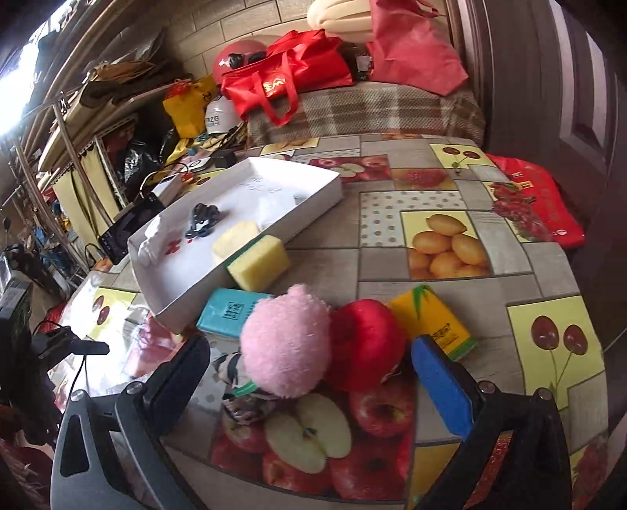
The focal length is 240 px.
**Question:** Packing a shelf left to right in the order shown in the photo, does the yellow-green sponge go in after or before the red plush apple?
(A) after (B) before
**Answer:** (B) before

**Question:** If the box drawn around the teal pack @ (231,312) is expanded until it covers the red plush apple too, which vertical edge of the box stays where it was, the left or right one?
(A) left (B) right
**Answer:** (A) left

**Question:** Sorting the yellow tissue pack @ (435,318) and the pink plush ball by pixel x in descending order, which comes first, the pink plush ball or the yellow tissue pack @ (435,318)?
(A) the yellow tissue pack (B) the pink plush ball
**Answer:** (A) the yellow tissue pack

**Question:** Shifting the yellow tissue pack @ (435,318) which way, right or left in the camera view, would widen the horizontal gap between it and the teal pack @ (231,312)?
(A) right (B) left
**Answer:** (A) right

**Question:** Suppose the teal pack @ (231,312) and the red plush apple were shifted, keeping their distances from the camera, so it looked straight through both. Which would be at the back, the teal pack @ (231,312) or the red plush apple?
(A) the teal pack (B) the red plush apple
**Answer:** (A) the teal pack

